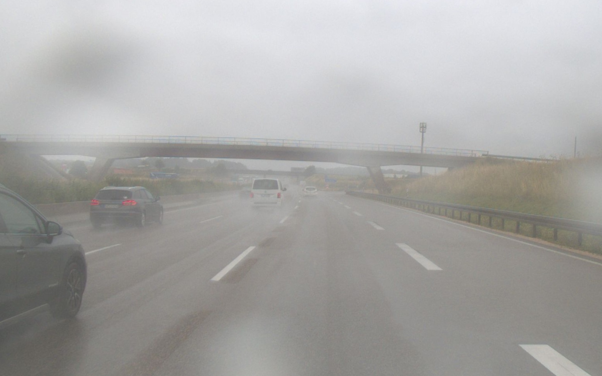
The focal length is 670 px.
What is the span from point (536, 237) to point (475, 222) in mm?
8340

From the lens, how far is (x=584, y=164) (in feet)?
117

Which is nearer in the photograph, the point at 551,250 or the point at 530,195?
the point at 551,250

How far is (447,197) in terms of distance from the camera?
57.0 meters

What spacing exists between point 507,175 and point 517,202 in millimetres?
10411

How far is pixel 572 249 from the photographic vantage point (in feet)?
55.7

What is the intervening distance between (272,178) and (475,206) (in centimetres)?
1487

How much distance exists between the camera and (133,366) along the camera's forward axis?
19.0ft

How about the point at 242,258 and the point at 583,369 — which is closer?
the point at 583,369

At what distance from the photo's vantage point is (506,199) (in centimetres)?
4057

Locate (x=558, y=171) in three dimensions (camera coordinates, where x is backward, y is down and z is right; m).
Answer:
(-38.24, -0.90, 14.97)

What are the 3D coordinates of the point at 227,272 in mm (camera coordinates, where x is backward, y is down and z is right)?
(-12300, 1451, -1322)

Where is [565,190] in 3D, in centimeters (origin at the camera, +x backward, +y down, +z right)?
(-3255, 11, 1307)

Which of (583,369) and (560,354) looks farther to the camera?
(560,354)

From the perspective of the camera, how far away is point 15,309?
604cm

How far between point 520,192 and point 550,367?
34.8m

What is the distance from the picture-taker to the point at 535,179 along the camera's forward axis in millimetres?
40229

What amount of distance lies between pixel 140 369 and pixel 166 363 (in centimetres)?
23

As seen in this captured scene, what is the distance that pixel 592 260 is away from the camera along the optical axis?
46.9 feet

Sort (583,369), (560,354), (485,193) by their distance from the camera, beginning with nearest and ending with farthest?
1. (583,369)
2. (560,354)
3. (485,193)

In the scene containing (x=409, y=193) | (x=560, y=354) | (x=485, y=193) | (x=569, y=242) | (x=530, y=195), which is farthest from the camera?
(x=409, y=193)

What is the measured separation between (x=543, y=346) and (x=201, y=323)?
373 cm

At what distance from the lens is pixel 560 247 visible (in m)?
17.9
